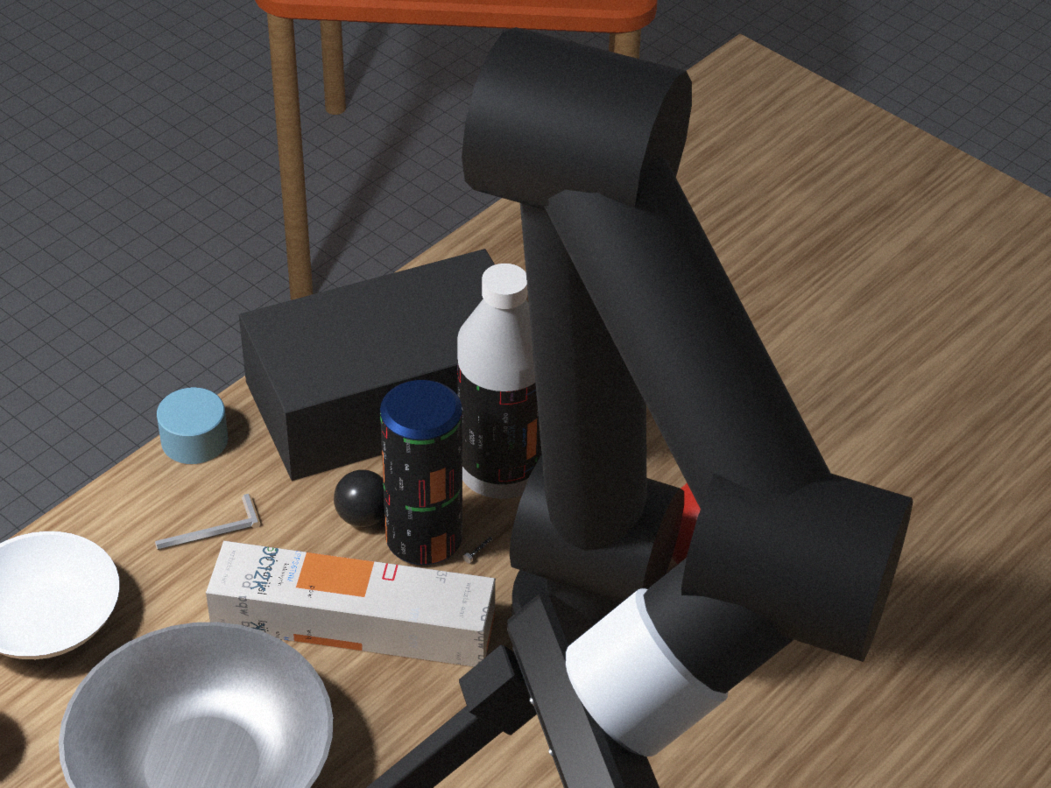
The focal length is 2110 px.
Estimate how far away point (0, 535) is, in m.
2.329
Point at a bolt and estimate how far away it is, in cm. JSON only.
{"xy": [469, 556], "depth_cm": 144.0}
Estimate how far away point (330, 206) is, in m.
2.727
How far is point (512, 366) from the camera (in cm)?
139.5
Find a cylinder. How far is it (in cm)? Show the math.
Location: (192, 425)
Edge pixels: (187, 388), (197, 463)
Apparent size = √((197 − 187)² + (463 − 388)²) = 76 px
Real size ≈ 5.5 cm
Distance from the camera = focal length × real size ÷ apparent size = 2110 × 5.5 ÷ 76 = 152.7 cm
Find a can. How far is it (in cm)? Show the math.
Location: (422, 471)
Edge pixels: (383, 472), (462, 472)
Apparent size = 462 − 383 = 79 px
Real size ≈ 5.2 cm
Distance from the camera = focal length × real size ÷ apparent size = 2110 × 5.2 ÷ 79 = 138.9 cm
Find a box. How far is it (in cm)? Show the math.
Location: (354, 603)
Edge pixels: (210, 583), (492, 623)
Apparent size = √((492 − 210)² + (623 − 583)²) = 285 px
Real size ≈ 18.7 cm
Distance from the camera = focal length × real size ÷ apparent size = 2110 × 18.7 ÷ 285 = 138.4 cm
